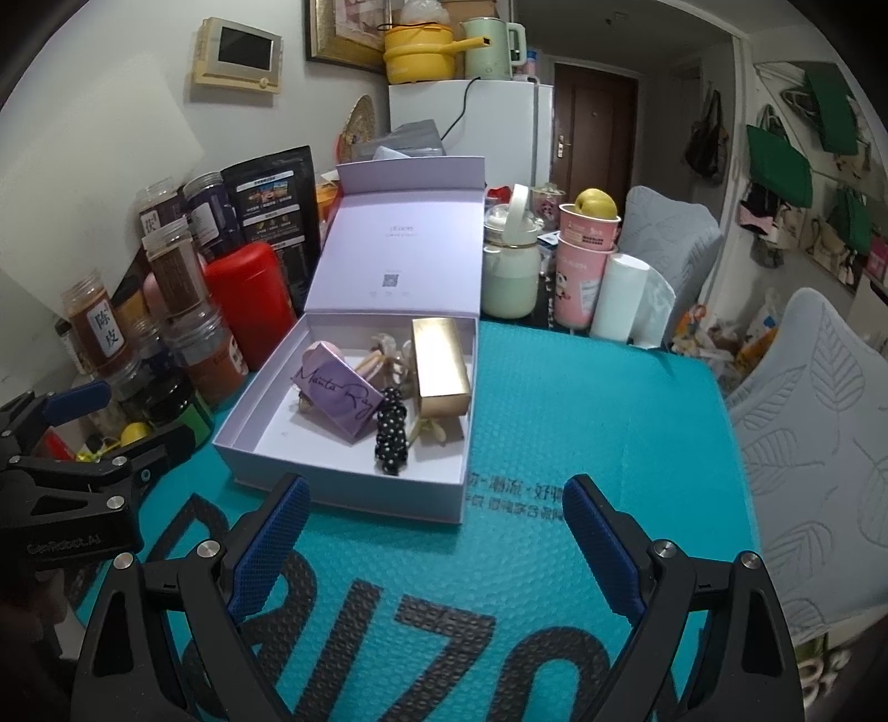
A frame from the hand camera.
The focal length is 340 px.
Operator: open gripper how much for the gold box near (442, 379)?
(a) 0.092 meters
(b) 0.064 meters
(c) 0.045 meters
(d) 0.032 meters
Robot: (c) 0.045 meters
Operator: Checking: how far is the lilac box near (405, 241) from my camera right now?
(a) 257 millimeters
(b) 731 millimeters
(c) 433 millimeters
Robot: (c) 433 millimeters
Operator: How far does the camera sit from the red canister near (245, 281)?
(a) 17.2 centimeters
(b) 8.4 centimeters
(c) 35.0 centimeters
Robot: (c) 35.0 centimeters
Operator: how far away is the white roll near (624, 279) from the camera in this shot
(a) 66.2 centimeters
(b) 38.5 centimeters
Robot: (b) 38.5 centimeters
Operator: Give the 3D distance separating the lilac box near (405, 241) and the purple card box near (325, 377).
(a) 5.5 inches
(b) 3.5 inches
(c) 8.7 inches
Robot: (c) 8.7 inches
